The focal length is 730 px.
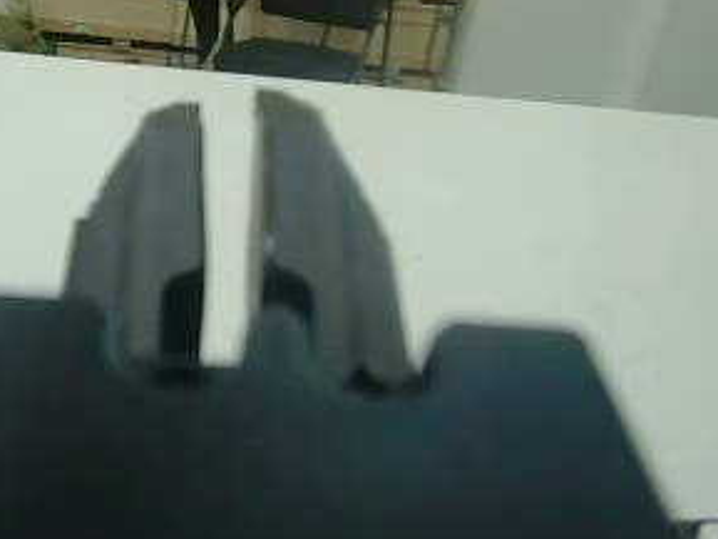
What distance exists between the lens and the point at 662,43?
104.14 inches

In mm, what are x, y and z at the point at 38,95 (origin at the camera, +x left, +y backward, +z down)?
(233, -497, -126)

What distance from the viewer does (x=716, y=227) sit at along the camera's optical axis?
490mm

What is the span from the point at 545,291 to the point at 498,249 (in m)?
0.04

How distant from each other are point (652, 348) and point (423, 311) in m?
0.09

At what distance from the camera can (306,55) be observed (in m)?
2.33

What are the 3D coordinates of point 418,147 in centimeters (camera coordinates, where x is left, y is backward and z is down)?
(-4.2, -53.5, -8.8)

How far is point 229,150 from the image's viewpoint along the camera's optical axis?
0.45 m

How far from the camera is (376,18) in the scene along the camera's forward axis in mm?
2434

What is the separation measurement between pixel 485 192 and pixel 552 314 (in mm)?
145

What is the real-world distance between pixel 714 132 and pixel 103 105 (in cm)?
54.7

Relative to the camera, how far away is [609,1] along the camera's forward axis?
2.60 metres

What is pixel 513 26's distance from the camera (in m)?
2.63

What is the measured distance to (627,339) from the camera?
34.3 cm

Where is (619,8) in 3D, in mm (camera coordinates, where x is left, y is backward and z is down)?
(-878, -2605, -892)

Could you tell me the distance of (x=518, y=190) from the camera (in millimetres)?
488
